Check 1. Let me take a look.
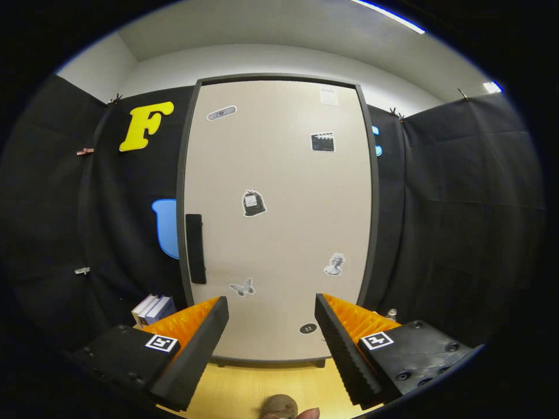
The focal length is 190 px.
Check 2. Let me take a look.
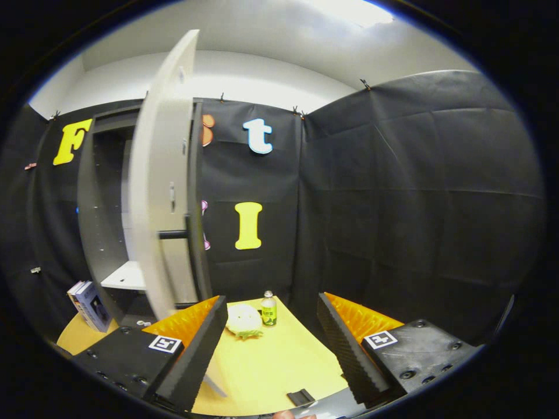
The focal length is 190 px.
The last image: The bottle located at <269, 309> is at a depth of 655 mm.
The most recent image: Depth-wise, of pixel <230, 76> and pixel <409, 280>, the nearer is pixel <409, 280>.
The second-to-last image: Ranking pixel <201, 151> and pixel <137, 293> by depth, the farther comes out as pixel <137, 293>.
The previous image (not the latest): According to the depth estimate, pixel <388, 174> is 884 mm from the camera.
